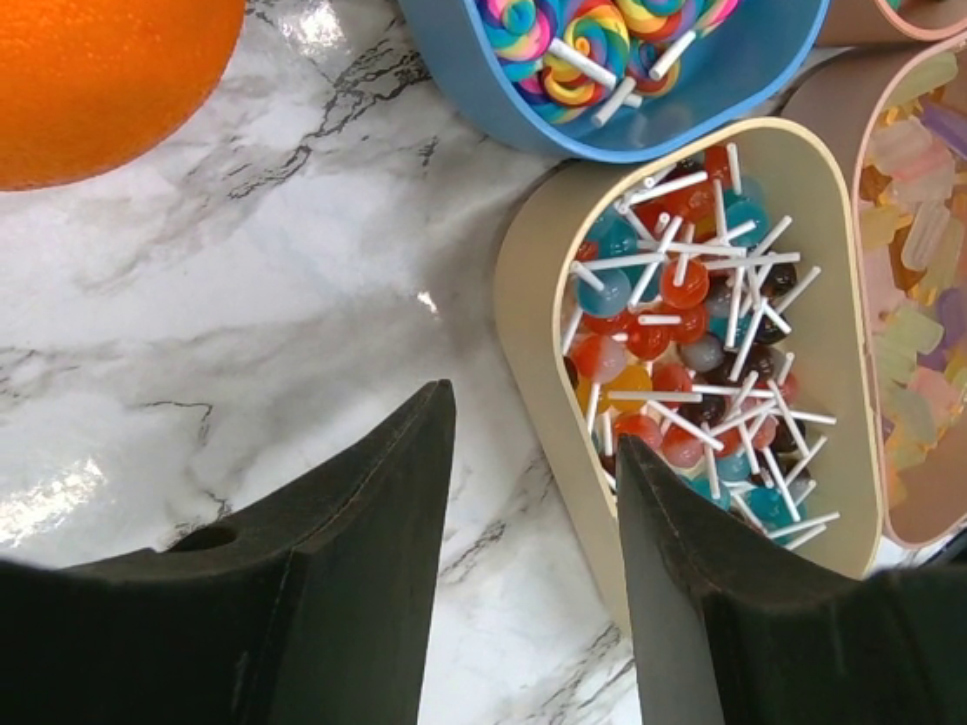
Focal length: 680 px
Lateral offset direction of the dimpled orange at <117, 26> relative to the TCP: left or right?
left
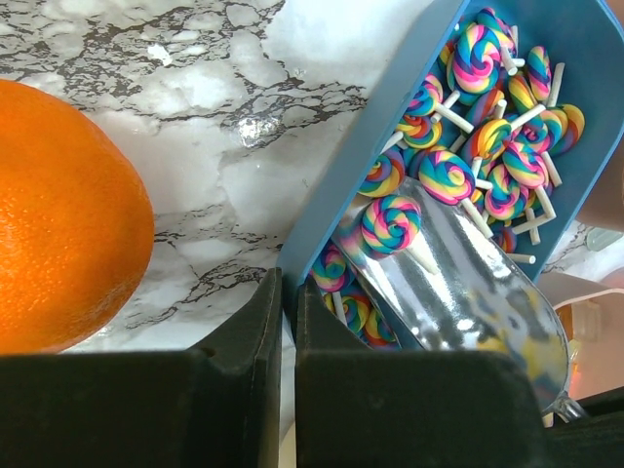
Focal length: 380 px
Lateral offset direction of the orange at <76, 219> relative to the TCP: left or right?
left
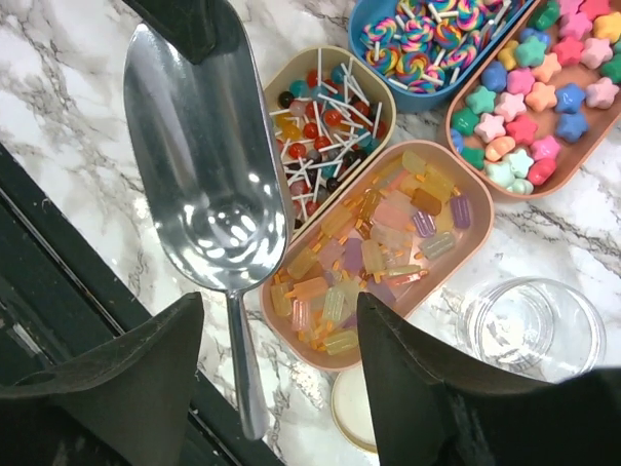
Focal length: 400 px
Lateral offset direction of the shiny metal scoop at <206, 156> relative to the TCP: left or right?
left
